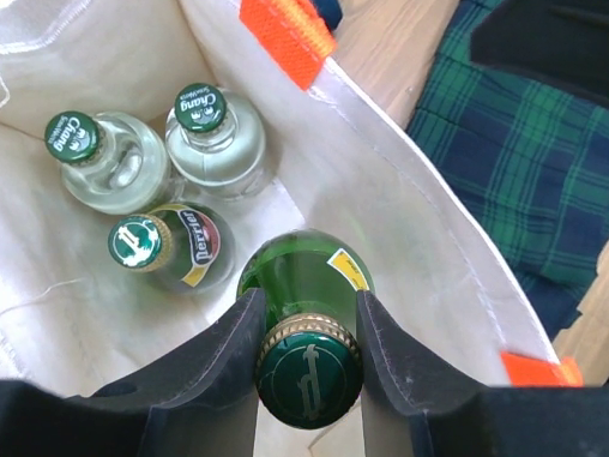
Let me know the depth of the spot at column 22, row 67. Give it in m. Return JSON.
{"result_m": 0.195}
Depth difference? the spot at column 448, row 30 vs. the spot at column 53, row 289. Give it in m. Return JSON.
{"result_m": 0.198}
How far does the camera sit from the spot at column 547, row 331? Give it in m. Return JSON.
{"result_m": 0.390}
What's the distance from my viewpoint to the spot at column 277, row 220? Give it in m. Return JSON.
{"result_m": 0.417}
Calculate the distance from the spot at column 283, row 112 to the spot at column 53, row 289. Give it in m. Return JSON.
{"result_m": 0.142}
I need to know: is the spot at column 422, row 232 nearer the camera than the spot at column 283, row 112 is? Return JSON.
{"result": true}
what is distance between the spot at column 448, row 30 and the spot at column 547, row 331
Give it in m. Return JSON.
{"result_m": 0.281}
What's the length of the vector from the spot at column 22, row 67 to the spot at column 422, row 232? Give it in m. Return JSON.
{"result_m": 0.182}
